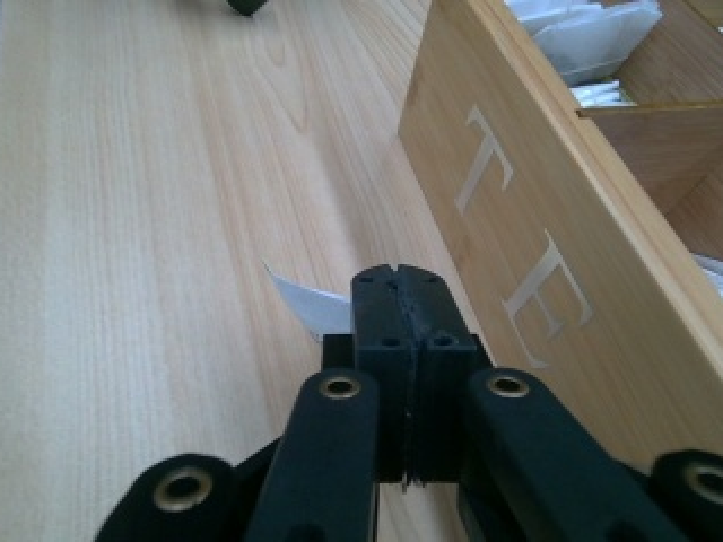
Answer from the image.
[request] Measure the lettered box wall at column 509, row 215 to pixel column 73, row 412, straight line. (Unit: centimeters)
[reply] 14.1 cm
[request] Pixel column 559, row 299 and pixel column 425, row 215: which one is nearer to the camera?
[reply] pixel column 559, row 299
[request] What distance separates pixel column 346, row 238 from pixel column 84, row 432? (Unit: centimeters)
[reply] 10.7 cm
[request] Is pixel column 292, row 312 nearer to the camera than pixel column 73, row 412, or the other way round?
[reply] pixel column 73, row 412
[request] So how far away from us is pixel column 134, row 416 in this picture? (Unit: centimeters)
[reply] 14.2 cm
